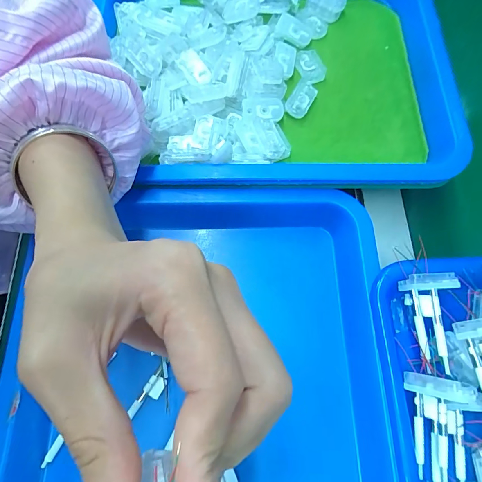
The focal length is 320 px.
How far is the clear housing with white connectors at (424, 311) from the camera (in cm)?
21.9
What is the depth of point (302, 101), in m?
0.29
